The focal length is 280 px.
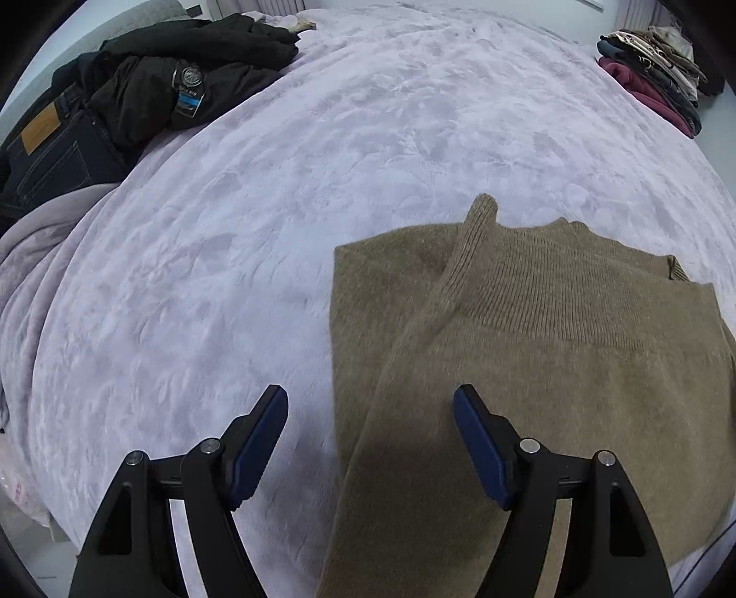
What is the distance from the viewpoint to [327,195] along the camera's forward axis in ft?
0.66

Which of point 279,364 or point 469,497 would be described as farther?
point 279,364

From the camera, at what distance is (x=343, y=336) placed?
154mm

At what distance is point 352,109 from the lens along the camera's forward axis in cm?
23.9

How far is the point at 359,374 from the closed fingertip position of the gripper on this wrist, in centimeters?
1.8

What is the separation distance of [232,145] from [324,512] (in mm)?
353

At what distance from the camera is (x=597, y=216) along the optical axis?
173 mm

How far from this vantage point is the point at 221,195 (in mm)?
221

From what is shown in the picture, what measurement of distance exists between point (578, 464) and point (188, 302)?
0.24 meters

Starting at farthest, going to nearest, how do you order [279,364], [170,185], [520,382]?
[170,185] → [279,364] → [520,382]

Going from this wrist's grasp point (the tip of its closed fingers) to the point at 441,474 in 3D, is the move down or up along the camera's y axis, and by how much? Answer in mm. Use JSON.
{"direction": "down", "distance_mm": 47}

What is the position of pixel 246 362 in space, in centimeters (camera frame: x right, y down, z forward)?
(-7.8, 3.2, 16.2)

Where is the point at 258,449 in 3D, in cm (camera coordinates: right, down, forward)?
(-3.7, 4.5, 7.9)

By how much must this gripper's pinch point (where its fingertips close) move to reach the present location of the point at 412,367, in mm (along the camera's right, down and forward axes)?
(22, -5, 16)

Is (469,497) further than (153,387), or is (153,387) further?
(153,387)

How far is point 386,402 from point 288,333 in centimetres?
7.2

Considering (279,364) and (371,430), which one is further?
(279,364)

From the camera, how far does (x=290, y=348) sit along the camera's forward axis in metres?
0.16

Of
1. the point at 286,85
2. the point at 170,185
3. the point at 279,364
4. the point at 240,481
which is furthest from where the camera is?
the point at 286,85

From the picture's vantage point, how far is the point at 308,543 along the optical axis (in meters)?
0.12

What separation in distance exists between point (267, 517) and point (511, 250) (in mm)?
227

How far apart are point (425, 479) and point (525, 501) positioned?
8.3 centimetres

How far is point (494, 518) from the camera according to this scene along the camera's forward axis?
0.356ft

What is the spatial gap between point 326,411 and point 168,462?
0.312 feet

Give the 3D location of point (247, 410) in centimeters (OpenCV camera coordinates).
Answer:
(-7.4, 5.9, 15.1)

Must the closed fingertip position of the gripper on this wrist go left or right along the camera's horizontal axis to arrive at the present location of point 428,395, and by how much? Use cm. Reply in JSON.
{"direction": "right", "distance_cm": 3.0}

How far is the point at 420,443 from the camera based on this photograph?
130 millimetres
